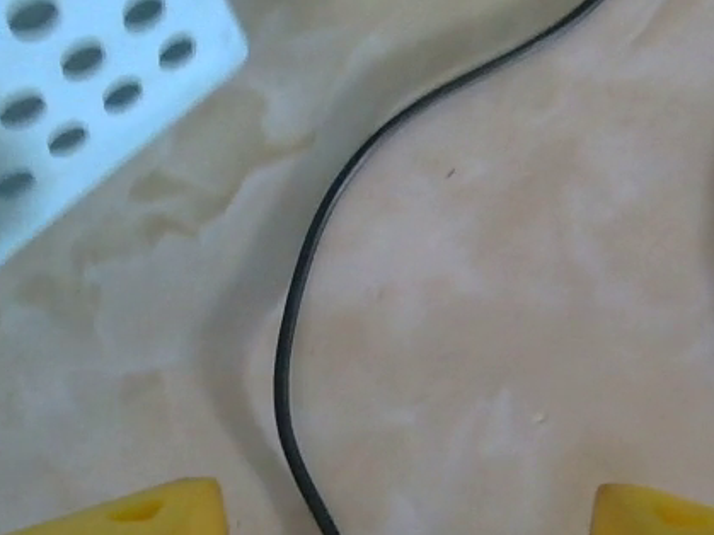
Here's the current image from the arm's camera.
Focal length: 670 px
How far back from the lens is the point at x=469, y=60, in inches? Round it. 6 inches, roughly.
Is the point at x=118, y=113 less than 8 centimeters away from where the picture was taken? no
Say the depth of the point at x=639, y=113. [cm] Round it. 15 centimeters.
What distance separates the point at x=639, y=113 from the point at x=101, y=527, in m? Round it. 0.13 meters or so.
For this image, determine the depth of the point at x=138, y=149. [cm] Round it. Around 17 centimeters.
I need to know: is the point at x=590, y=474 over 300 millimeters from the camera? no
